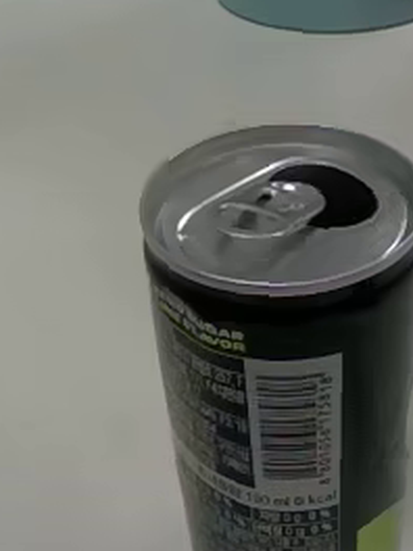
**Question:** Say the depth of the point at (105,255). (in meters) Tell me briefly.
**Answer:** The point at (105,255) sits 0.308 m from the camera.

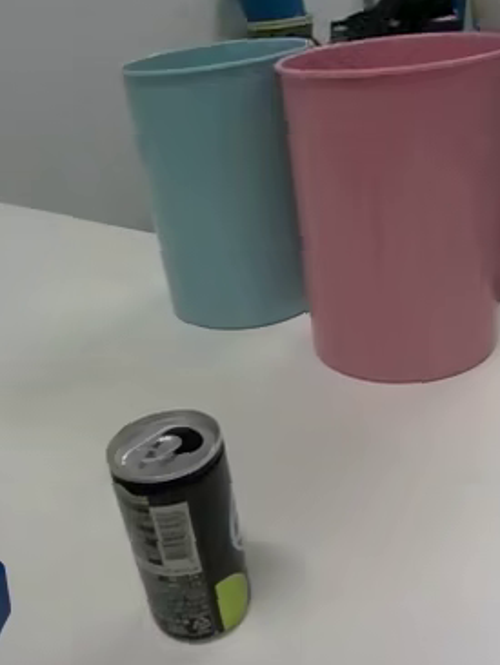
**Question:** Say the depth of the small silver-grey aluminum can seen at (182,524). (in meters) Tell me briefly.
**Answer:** The small silver-grey aluminum can seen at (182,524) sits 0.308 m from the camera.

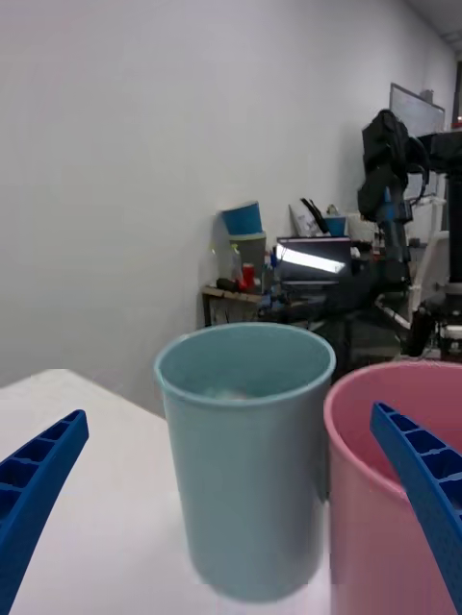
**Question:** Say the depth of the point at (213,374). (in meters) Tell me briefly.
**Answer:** The point at (213,374) sits 0.425 m from the camera.

